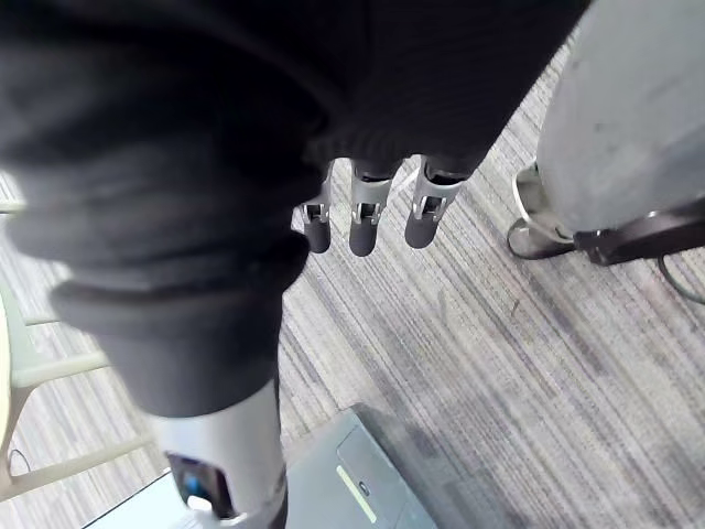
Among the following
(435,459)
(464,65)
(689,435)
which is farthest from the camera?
(435,459)

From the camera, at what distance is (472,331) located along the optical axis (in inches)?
19.70

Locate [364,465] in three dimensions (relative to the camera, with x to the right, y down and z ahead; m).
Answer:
(0.033, 0.297, 0.525)

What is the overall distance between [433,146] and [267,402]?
0.063 m

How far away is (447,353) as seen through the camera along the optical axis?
20.51 inches

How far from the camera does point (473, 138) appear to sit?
0.233ft

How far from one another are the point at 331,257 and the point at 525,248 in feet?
0.999

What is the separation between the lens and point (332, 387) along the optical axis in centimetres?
63.2

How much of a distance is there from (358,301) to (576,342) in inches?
12.60

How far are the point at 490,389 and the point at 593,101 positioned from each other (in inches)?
17.58

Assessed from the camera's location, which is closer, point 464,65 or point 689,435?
point 464,65

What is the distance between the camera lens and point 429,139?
0.069 metres

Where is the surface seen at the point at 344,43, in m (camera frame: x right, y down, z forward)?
(0.000, -0.030, 0.042)

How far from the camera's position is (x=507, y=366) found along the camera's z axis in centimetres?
48.7

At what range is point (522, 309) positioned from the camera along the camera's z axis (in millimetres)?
468

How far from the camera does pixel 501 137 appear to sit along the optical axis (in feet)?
1.483

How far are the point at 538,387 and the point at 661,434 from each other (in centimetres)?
14.9

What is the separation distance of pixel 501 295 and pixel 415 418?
251 millimetres

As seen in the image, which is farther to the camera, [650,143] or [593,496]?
[593,496]

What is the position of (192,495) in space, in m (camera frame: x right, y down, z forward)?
(-0.028, 0.041, 0.062)

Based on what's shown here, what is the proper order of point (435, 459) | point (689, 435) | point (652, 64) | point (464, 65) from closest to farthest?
point (464, 65), point (652, 64), point (689, 435), point (435, 459)

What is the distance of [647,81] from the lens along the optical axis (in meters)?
0.117

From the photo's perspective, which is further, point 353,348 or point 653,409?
point 353,348
